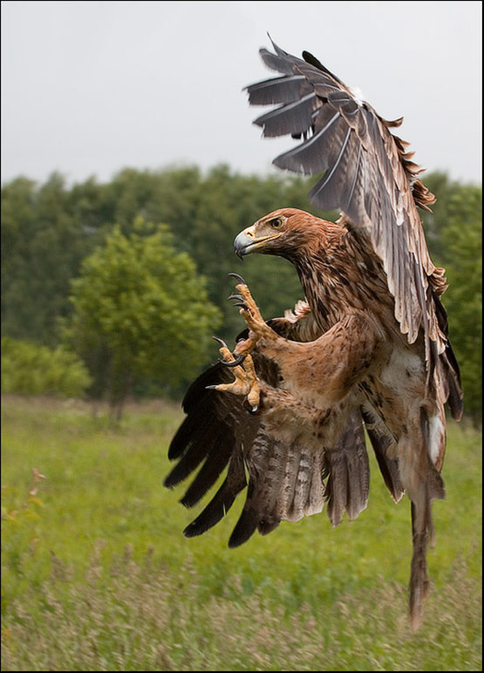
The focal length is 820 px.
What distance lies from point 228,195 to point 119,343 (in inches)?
293

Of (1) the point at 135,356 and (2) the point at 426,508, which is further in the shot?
(1) the point at 135,356

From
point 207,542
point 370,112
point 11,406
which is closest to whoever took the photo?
point 370,112

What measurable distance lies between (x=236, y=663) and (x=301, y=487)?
3903 millimetres

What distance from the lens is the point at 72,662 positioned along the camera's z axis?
590 centimetres

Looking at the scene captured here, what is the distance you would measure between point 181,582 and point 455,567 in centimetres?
248

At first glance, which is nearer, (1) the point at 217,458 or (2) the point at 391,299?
(2) the point at 391,299

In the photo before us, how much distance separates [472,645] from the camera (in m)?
6.19

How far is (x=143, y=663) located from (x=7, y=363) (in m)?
12.9

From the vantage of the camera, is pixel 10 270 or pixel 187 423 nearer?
pixel 187 423

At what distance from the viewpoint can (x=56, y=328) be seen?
2047cm

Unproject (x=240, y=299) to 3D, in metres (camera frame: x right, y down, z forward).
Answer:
(0.00, -0.10, 2.15)

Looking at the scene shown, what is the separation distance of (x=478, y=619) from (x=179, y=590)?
95.7 inches

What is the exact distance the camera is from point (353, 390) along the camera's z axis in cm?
228

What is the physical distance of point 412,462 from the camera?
2.19 meters

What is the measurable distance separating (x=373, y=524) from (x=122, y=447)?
21.7 feet

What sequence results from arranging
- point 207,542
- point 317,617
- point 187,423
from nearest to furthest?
point 187,423 → point 317,617 → point 207,542

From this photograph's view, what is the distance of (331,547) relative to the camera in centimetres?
922

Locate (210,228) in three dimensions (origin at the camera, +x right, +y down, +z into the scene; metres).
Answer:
(-0.87, -3.00, 22.86)

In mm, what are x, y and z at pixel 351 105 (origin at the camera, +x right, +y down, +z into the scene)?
(239, -505, 1800)

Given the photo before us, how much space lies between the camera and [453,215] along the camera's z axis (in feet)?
70.8

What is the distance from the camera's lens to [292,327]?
250cm

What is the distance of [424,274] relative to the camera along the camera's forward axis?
2.03m
